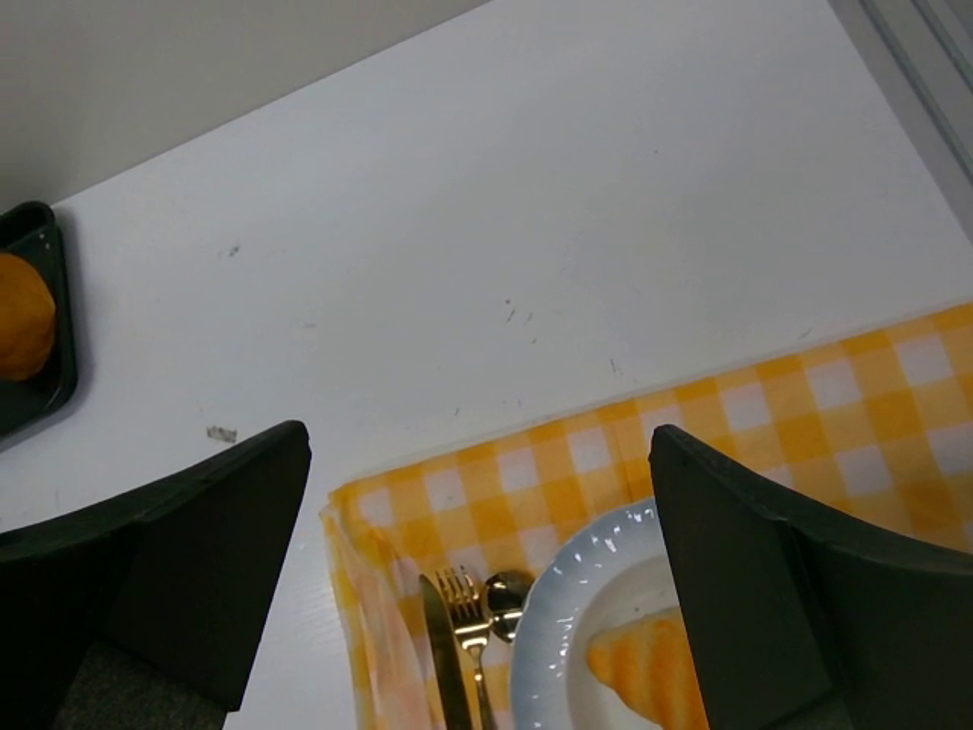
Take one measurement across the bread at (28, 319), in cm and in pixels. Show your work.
Physical size ~ 10.4 cm
Edge pixels: (28, 263), (28, 377)
Size in pixels = 377 - 263 = 114 px
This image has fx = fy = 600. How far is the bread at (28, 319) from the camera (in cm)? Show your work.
Depth = focal length * physical size / size in pixels = 600 * 10.4 / 114 = 54.7 cm
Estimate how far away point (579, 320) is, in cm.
42.5
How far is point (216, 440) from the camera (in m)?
0.48
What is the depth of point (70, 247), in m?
0.59
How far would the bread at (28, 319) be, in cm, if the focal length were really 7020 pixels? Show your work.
Depth = focal length * physical size / size in pixels = 7020 * 10.4 / 114 = 640.4 cm
